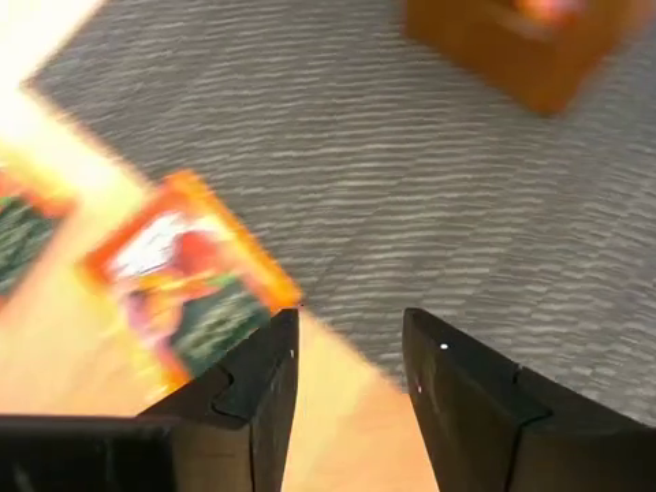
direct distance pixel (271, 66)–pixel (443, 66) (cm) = 7.5
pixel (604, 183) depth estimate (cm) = 18.8
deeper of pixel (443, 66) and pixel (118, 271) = pixel (443, 66)
